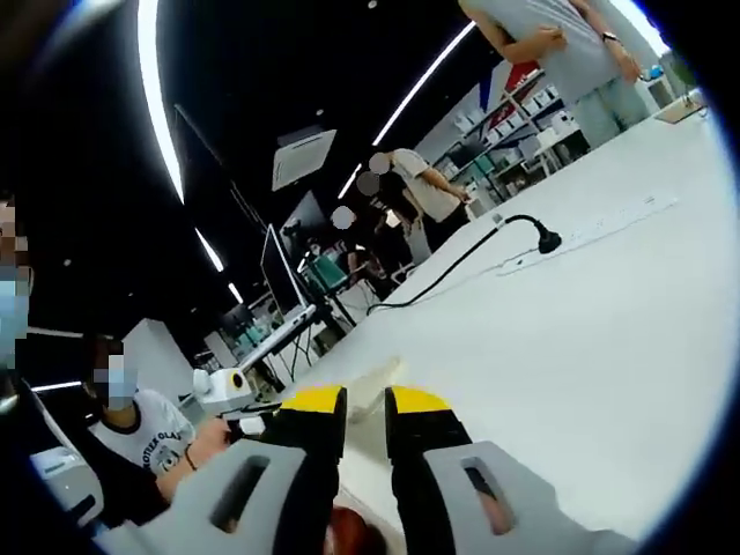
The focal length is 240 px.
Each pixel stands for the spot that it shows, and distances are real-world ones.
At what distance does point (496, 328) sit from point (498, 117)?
16.120 feet

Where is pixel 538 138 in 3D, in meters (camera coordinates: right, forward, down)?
(1.949, 1.922, -1.583)

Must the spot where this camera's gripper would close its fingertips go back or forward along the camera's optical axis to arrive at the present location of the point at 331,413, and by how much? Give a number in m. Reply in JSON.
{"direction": "back", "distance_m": 0.046}

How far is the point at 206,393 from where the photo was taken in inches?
10.28

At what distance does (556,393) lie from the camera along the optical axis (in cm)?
10.2

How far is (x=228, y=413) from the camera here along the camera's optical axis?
0.828 ft

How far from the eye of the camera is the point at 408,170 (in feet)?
5.333

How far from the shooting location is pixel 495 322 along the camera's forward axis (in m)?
0.230

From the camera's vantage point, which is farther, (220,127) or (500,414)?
(220,127)

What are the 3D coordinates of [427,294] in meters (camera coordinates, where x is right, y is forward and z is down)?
(0.125, 0.498, 0.036)

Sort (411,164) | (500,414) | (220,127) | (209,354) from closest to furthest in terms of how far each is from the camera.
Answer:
(500,414), (411,164), (220,127), (209,354)

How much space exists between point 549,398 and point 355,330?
567mm

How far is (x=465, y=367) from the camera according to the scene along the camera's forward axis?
0.665 ft

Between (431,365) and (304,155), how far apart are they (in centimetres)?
323.0

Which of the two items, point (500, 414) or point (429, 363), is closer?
point (500, 414)

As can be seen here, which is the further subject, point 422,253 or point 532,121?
point 532,121

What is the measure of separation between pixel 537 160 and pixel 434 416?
4.794 meters

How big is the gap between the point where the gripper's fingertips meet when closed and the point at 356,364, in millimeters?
290

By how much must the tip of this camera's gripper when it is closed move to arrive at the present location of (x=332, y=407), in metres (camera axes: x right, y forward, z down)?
(-0.025, -0.042, -0.003)

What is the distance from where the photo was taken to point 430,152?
468.8cm

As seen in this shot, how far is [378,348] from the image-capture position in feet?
1.333

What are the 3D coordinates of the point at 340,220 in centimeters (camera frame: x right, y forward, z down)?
(-25.7, 228.0, -54.2)

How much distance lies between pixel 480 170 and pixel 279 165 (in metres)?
2.828

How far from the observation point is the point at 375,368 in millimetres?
342

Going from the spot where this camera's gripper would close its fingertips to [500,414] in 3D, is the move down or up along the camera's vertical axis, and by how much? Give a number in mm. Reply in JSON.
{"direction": "down", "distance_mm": 36}

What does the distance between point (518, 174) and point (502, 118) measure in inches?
43.71

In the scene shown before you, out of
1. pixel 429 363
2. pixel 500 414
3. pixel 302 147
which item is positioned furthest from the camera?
pixel 302 147
